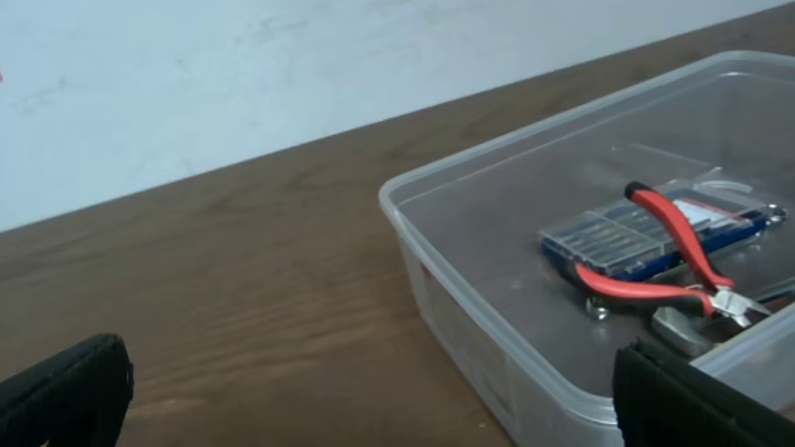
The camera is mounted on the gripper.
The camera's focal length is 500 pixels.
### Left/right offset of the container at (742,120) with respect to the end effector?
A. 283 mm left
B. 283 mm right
B. 283 mm right

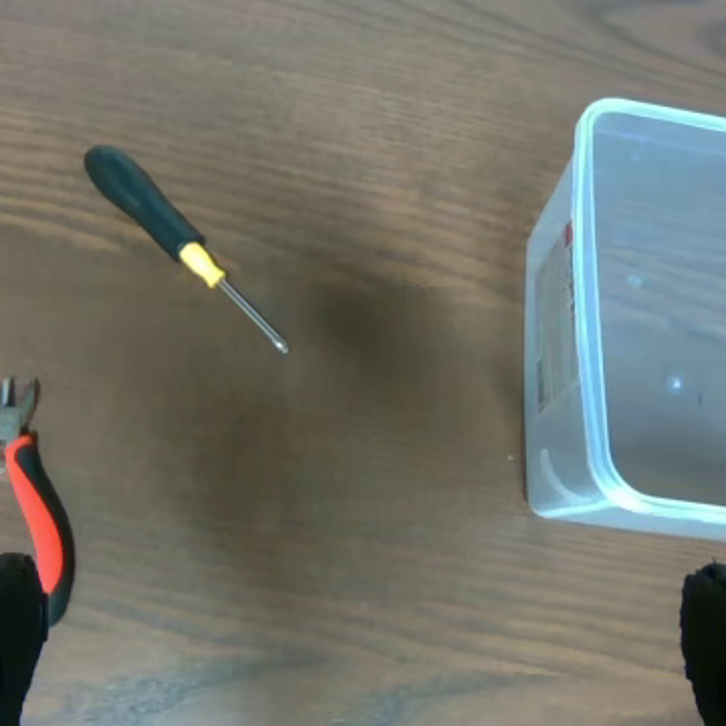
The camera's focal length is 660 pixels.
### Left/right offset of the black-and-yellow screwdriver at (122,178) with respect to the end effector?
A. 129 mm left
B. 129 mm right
A. 129 mm left

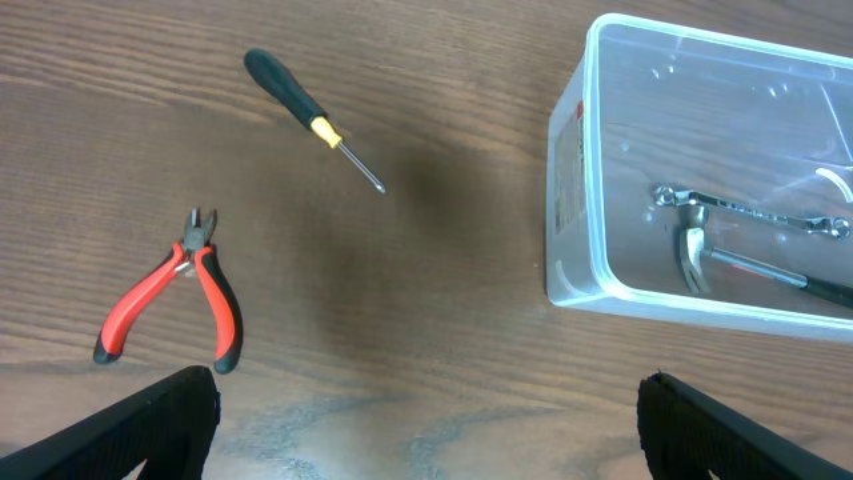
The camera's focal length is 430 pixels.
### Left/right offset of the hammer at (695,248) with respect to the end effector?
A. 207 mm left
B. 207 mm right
B. 207 mm right

